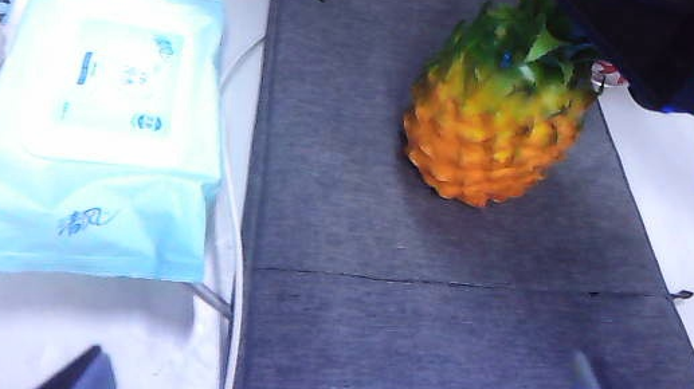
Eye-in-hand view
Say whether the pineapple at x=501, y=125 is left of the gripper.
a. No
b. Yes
a.

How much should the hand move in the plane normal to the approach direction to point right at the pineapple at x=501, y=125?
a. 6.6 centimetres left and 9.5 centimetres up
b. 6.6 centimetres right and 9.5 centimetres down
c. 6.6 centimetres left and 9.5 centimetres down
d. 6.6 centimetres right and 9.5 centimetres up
b.

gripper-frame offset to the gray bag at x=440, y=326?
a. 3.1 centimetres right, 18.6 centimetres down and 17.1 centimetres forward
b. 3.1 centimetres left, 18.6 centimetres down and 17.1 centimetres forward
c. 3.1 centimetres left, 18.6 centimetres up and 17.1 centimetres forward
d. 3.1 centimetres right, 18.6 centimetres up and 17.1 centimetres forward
a.

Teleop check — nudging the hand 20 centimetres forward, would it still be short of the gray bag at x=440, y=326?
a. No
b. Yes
a.

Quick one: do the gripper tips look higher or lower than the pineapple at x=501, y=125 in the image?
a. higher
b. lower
b.

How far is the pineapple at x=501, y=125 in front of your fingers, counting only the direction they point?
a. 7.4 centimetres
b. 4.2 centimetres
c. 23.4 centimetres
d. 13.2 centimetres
c.

